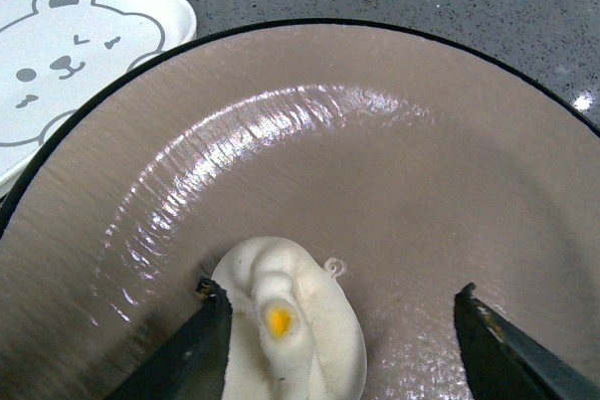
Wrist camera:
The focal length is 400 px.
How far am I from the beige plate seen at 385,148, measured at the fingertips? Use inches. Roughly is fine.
~3in.
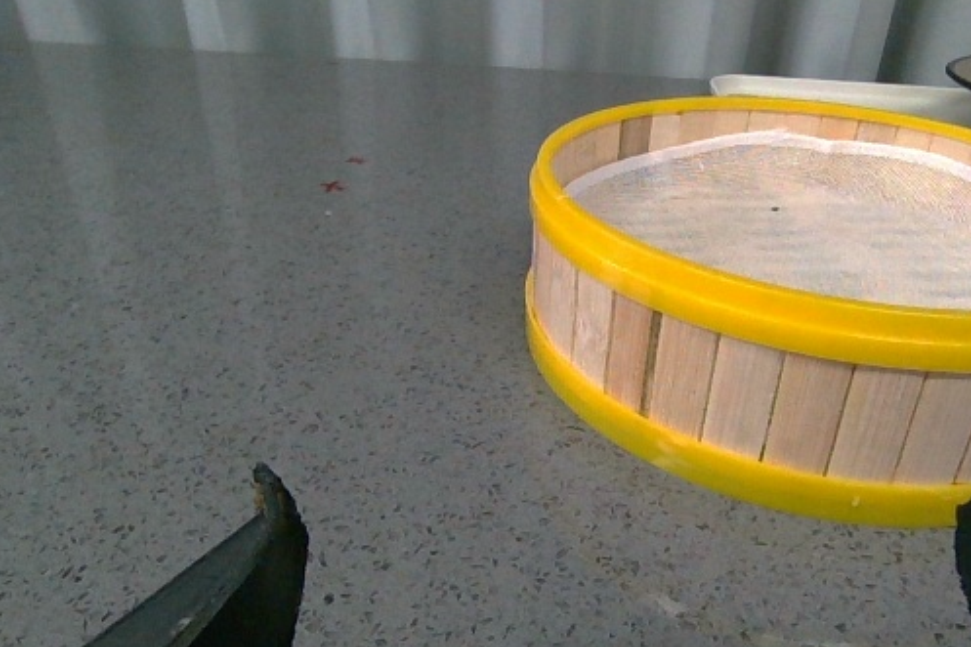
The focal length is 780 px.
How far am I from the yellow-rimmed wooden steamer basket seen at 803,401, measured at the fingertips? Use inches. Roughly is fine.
~5in.
